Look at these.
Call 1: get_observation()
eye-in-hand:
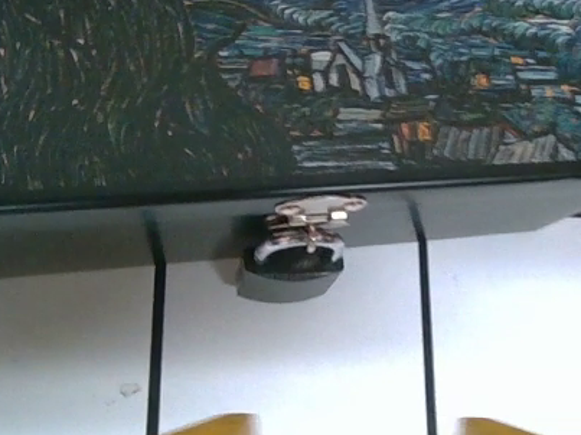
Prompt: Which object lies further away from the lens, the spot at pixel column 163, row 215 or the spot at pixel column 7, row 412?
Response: The spot at pixel column 7, row 412.

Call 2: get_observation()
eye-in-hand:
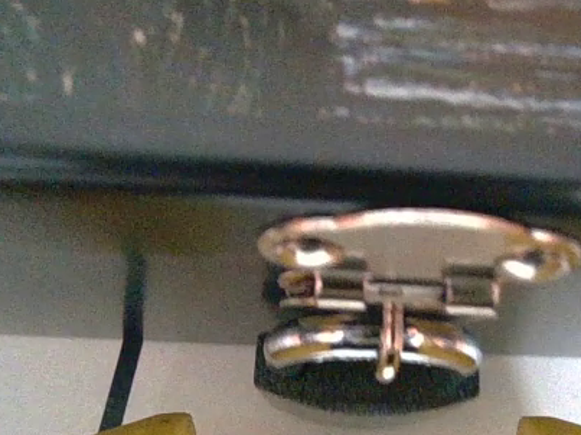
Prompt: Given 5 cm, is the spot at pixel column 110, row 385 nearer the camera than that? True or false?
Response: False.

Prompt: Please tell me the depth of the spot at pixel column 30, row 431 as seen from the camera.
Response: 11 cm.

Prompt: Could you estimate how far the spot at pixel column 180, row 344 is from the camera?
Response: 11 cm.

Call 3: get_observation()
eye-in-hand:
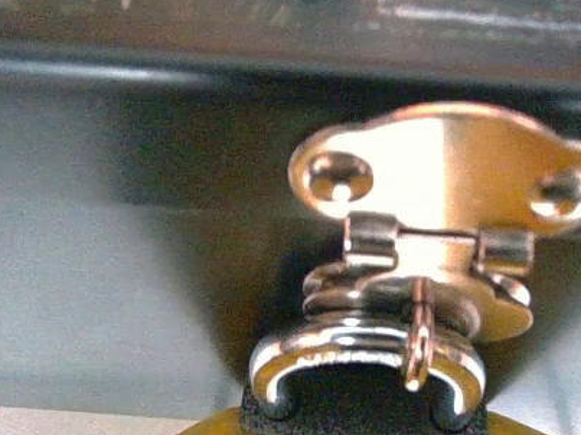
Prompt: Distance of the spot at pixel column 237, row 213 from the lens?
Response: 5 cm.

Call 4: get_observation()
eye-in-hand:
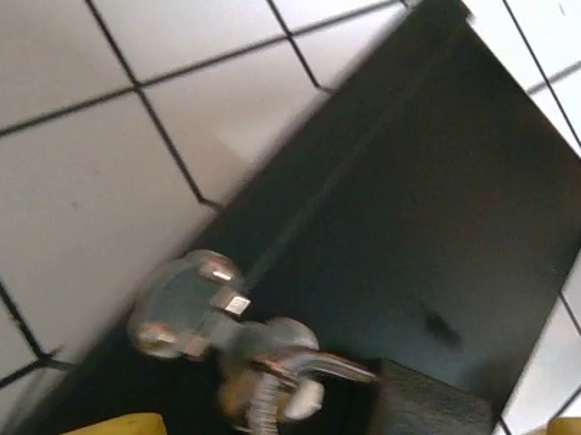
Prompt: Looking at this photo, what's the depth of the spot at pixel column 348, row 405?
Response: 12 cm.

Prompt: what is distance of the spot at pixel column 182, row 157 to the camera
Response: 31 cm.

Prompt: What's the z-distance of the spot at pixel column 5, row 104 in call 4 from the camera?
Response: 28 cm.

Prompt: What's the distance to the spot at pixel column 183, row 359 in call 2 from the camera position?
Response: 11 cm.

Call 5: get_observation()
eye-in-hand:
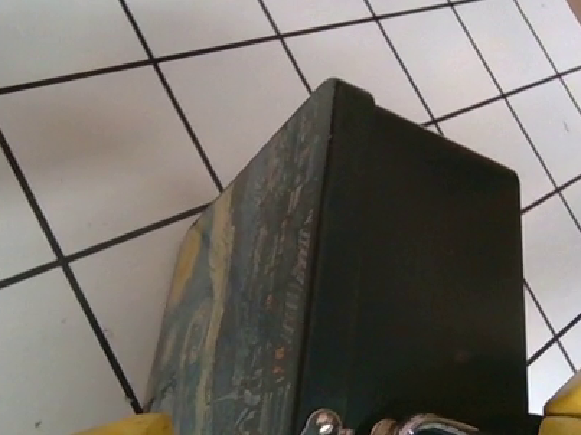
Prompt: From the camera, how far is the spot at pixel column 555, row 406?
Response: 13 cm.

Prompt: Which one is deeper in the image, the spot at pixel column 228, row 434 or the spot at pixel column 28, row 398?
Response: The spot at pixel column 28, row 398.

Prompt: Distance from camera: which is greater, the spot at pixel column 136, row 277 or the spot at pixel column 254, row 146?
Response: The spot at pixel column 254, row 146.

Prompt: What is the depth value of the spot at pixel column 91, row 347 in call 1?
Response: 20 cm.

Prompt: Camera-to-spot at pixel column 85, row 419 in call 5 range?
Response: 28 cm.

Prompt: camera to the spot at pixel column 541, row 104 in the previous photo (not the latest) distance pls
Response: 43 cm.

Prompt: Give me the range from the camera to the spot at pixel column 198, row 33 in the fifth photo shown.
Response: 39 cm.

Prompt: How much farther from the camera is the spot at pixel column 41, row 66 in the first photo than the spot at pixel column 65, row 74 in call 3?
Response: 9 cm.

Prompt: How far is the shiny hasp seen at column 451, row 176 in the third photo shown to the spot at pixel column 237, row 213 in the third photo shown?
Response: 2 cm.

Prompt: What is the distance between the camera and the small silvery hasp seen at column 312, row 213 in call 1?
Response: 15 cm.

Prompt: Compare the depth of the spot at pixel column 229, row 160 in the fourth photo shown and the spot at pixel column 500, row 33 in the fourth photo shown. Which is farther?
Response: The spot at pixel column 500, row 33 in the fourth photo shown.

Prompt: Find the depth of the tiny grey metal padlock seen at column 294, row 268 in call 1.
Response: 17 cm.

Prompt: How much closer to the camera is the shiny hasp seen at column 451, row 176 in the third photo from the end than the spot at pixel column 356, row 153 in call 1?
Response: 9 cm.

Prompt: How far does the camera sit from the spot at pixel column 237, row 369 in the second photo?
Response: 11 cm.

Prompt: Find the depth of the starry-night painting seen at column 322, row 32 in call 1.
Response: 14 cm.

